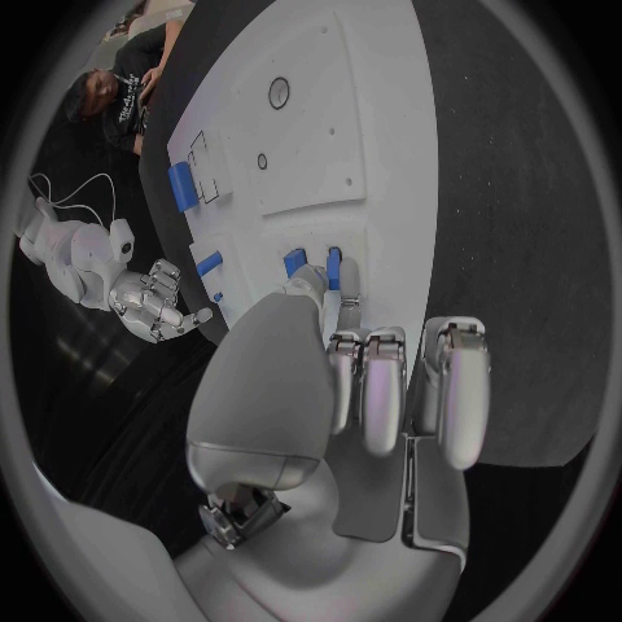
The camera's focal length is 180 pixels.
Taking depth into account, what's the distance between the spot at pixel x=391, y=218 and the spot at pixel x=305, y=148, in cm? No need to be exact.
~8 centimetres
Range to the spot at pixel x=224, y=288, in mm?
~270 millimetres
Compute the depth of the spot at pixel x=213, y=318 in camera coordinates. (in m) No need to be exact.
~0.44 metres
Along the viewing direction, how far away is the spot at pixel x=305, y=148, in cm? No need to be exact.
~11 centimetres
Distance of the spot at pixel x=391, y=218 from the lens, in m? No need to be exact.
~0.11 metres
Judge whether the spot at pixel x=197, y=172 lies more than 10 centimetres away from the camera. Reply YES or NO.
YES
